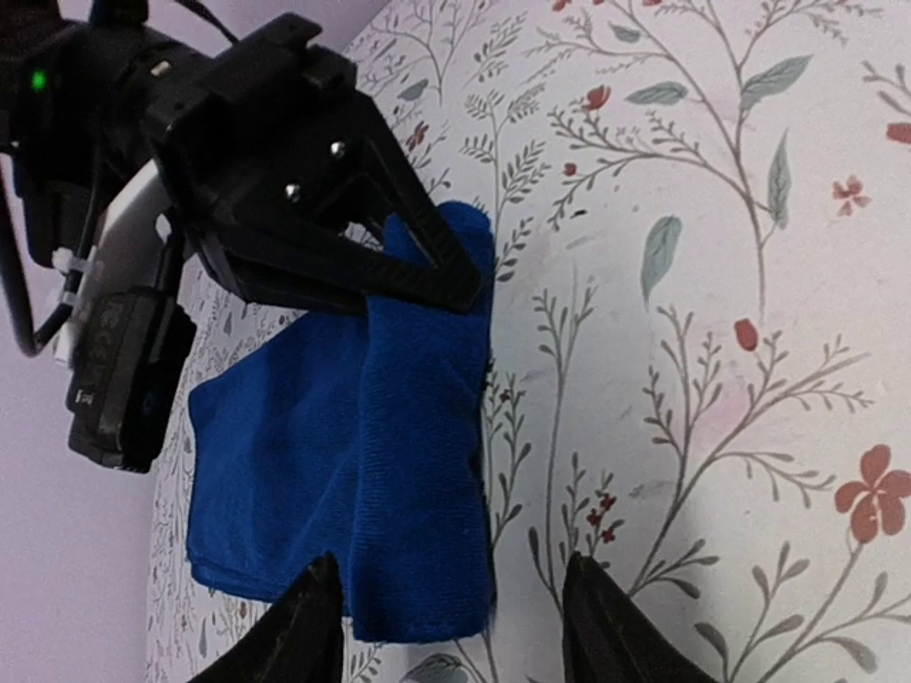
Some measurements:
Along the gripper's pointing direction, how far is the fingertip plane from the blue towel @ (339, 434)? Around 94 millimeters forward.
How far is the fabric @ (713, 520) from the end of the gripper fingers? Estimated at 59 millimeters.
Please report the left/right offset of the blue towel from the gripper. It comes to 47 millimeters to the left.
